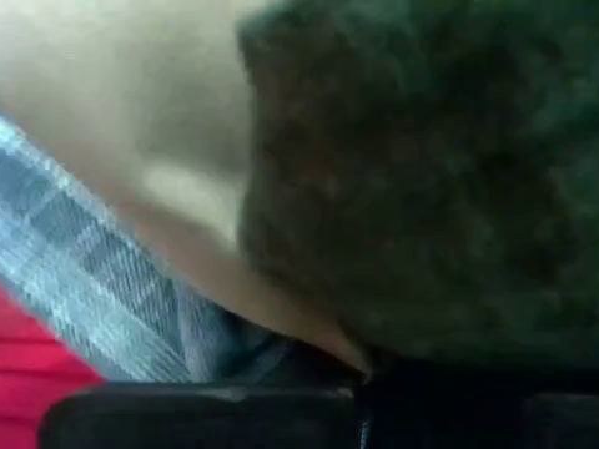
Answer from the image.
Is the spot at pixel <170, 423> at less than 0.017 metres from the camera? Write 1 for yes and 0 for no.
0
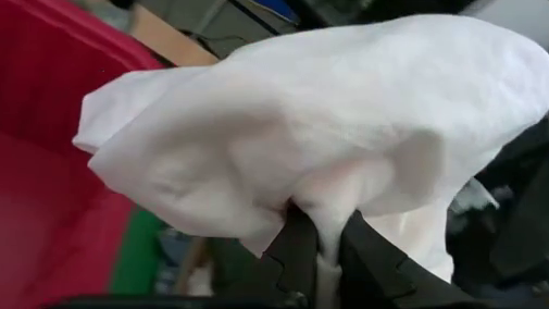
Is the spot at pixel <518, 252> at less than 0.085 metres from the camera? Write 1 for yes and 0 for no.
0
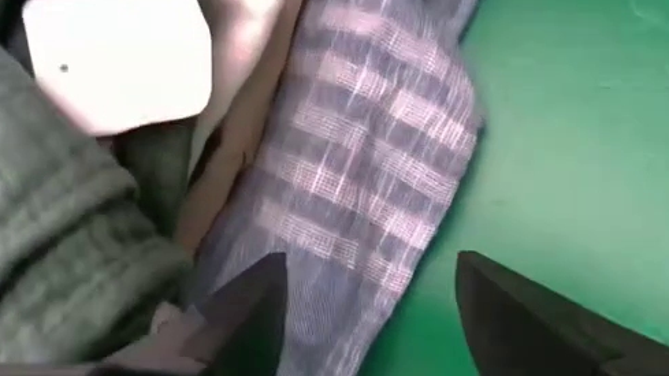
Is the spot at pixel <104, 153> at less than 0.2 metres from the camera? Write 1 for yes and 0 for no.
1
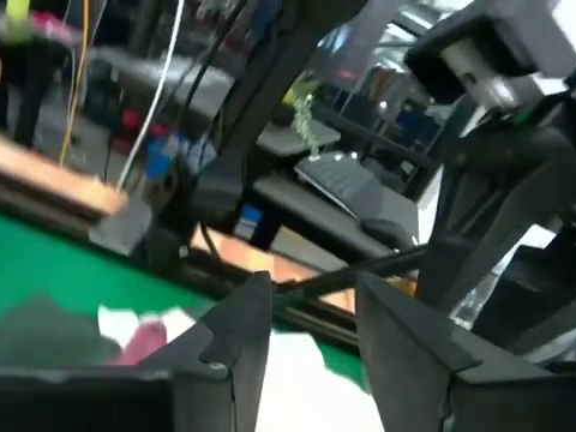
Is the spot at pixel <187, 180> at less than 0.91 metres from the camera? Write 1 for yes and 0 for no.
1
